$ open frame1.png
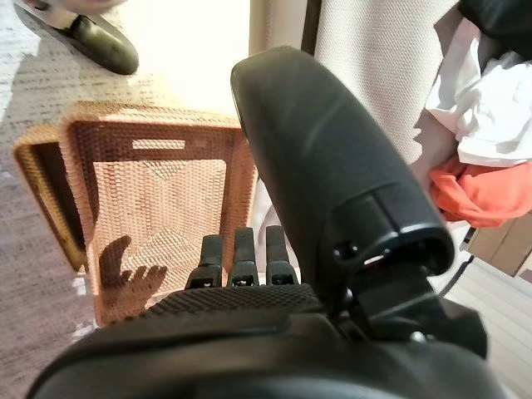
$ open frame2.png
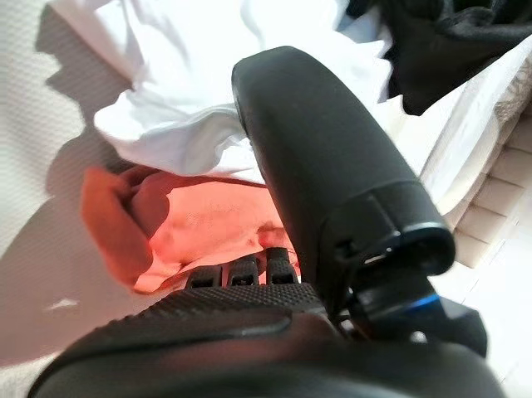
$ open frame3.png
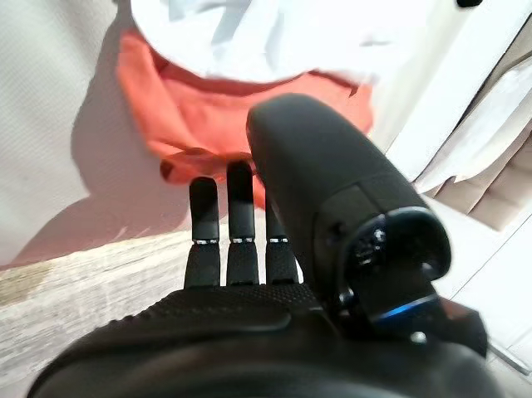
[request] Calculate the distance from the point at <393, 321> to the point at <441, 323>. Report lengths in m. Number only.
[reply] 0.010
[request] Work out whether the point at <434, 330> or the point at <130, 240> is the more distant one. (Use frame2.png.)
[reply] point at <130, 240>
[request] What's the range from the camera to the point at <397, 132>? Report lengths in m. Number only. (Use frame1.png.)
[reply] 0.343
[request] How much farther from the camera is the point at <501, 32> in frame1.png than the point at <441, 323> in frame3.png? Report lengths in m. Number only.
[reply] 0.220
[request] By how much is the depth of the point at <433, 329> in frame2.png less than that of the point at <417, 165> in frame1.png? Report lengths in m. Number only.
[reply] 0.307
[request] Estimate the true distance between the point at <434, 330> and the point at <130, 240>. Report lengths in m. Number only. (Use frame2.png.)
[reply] 0.145
